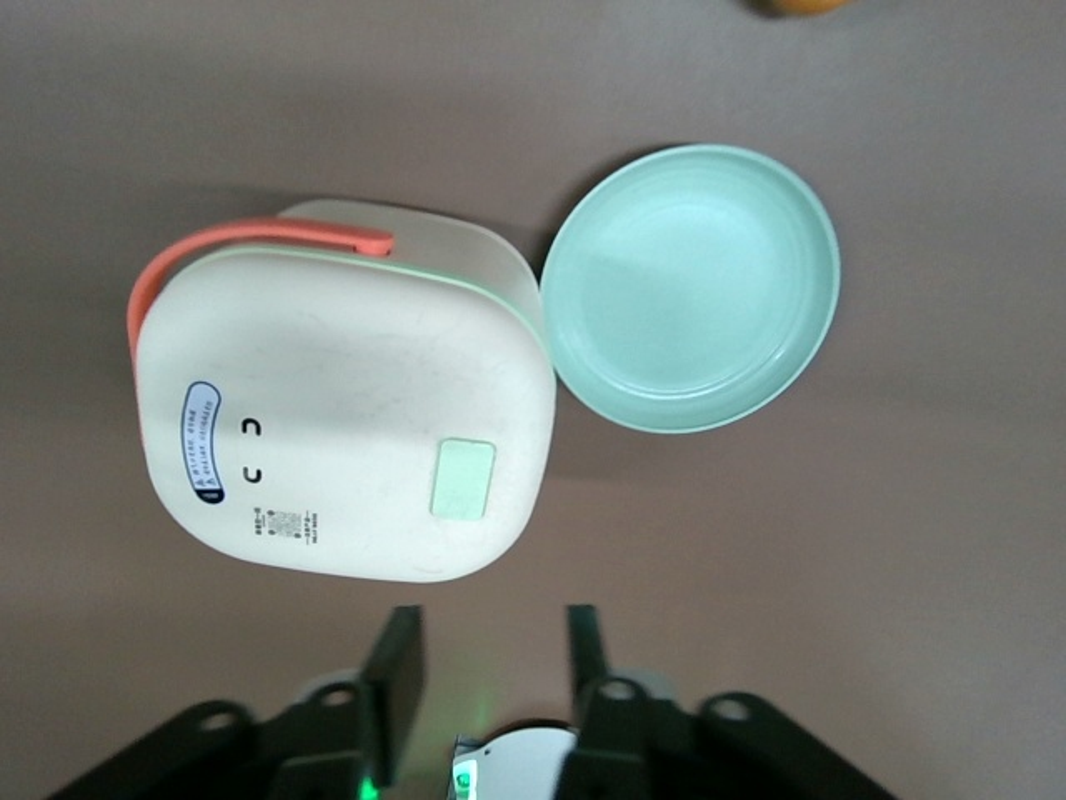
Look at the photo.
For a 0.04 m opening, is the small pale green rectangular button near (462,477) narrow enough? yes
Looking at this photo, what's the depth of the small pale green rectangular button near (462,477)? about 292 mm
